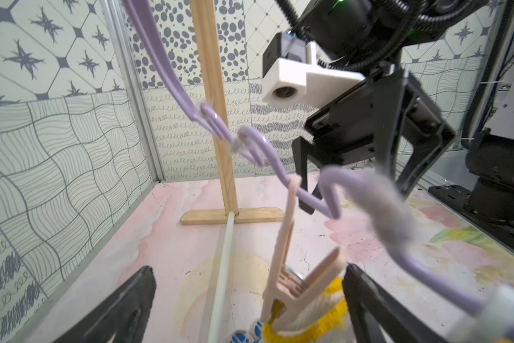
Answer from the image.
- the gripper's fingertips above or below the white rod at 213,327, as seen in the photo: above
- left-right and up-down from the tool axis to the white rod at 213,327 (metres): 0.044 left, 0.186 down
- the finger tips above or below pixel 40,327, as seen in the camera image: above
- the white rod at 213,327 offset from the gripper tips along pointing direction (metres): 0.067
